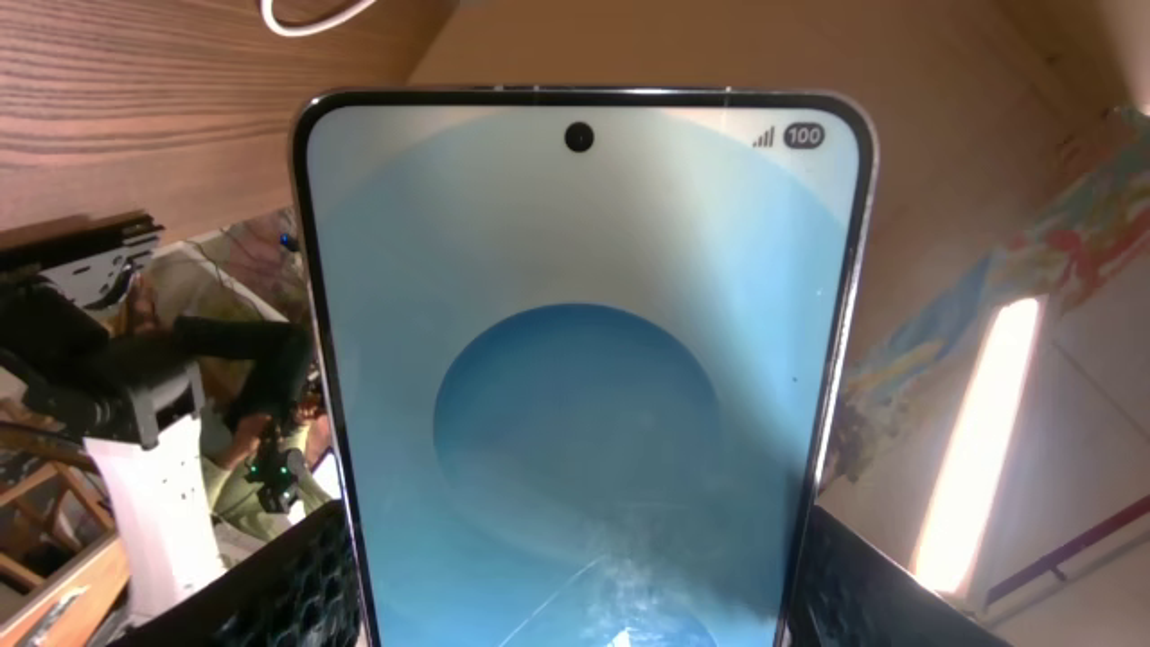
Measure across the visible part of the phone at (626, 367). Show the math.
Actual span ≈ 7.0 cm
Endpoints: (324, 367), (840, 367)
Span in pixels = 840 - 324 = 516 px
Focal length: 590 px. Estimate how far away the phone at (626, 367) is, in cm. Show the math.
Distance from the camera = focal length · actual span / span in pixels = 590 · 7.0 / 516 = 8.0 cm
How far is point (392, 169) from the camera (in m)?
0.071
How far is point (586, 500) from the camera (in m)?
0.085
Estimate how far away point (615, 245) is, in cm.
7.3
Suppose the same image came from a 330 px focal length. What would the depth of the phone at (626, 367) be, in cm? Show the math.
Distance from the camera = focal length · actual span / span in pixels = 330 · 7.0 / 516 = 4.5 cm
